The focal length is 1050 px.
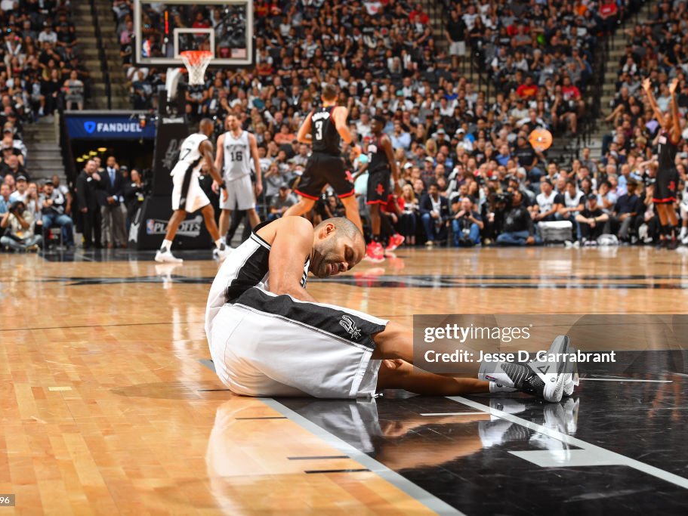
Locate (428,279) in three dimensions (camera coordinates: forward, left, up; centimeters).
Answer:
(1092, -88, -22)

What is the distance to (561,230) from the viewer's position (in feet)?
67.2

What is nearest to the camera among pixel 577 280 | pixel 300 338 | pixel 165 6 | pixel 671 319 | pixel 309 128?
pixel 300 338

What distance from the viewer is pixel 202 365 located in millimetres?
5289

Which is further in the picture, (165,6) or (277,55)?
(277,55)

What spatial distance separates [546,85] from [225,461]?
23562 millimetres

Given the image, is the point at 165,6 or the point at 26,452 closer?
the point at 26,452

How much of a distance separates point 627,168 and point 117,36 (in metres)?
13.7

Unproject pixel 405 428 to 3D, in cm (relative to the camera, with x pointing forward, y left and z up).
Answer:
(371, -22, -60)

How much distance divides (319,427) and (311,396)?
63 cm

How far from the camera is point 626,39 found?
28.0 meters

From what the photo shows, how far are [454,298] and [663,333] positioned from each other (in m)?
2.44

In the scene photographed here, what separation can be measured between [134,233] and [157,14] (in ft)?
12.4

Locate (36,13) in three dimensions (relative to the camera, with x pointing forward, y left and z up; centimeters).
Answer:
(2583, 757, 600)

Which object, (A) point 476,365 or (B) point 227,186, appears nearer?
(A) point 476,365

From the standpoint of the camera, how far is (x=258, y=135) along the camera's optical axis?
22.6 m

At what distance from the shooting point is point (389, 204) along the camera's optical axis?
51.1 feet

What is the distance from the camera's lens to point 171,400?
4.35 metres

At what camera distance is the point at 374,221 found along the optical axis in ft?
48.0

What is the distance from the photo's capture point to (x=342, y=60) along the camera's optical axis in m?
26.1

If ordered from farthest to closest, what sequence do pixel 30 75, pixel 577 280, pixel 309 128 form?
pixel 30 75 > pixel 309 128 > pixel 577 280

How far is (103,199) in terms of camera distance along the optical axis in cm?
2005

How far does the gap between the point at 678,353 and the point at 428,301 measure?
2.98 m
